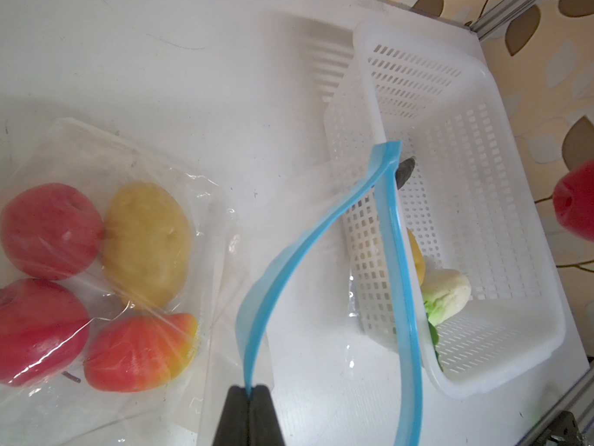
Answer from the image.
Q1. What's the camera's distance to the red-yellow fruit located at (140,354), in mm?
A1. 182

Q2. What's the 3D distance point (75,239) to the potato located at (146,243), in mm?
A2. 46

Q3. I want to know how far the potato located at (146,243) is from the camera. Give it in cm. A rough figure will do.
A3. 20

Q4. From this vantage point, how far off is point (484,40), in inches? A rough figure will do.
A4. 32

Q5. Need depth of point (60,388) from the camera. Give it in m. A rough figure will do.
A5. 0.18

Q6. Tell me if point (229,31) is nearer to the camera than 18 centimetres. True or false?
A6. False

